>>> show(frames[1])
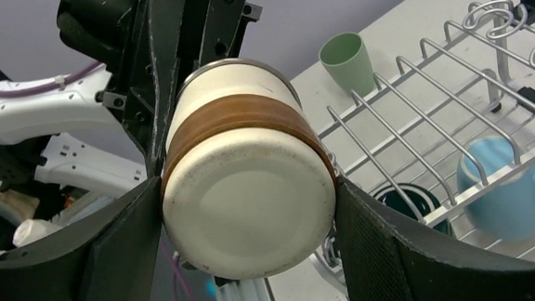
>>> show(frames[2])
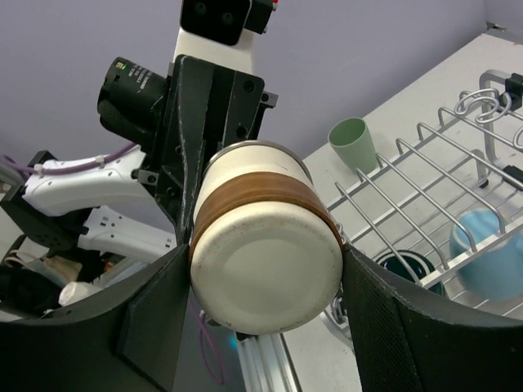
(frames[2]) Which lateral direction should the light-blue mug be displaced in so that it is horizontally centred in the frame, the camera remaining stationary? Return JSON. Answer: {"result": "left"}
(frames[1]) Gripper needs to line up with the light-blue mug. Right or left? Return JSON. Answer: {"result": "right"}
